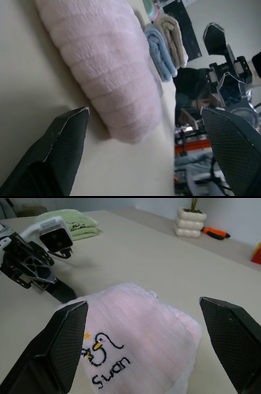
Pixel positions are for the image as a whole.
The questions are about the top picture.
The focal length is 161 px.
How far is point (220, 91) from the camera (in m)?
0.212
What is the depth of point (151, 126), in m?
0.121
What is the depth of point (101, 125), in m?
0.114
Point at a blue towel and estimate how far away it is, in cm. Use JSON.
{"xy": [159, 50], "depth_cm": 43.3}
